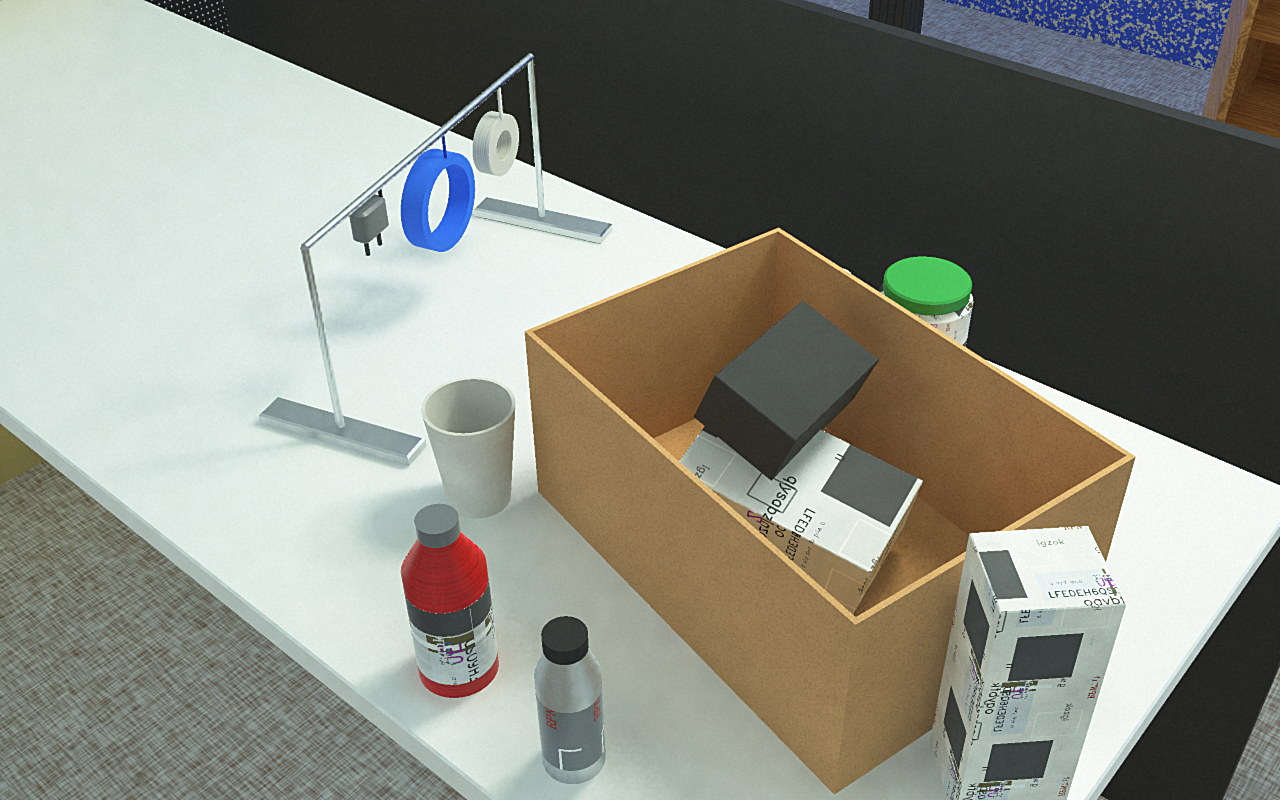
### Which lies at a shorter distance from the camera: pixel [1191, 63] or pixel [582, 720]?
Pixel [582, 720].

### Camera-wise, pixel [48, 671] or pixel [1018, 648], which is closer?
Pixel [1018, 648].

### Camera-to-box at pixel [1024, 663] range? A rough figure will do.
Around 31 inches.

### closer to camera: pixel [301, 295] or the bottle at pixel [569, 703]?
The bottle at pixel [569, 703].

### Pixel [950, 684]: less than 20 inches from camera? Yes or no?
No.

### what depth is pixel [428, 178] at
A rough figure will do.
Around 49 inches.

